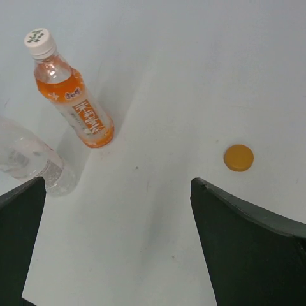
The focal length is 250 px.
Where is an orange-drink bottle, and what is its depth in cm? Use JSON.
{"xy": [71, 105], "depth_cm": 31.8}
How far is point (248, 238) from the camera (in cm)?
8.2
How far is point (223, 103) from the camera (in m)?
0.42
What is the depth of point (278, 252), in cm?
6.7
